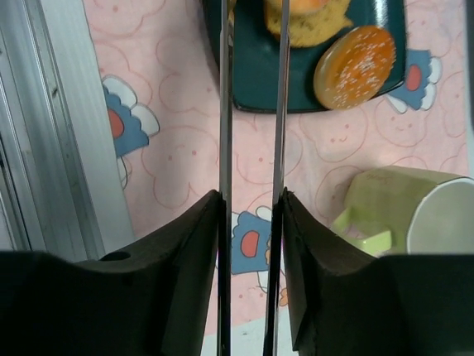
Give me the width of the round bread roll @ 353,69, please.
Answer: 54 millimetres
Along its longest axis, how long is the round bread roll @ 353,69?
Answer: 80 millimetres
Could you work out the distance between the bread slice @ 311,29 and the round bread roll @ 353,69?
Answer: 49 millimetres
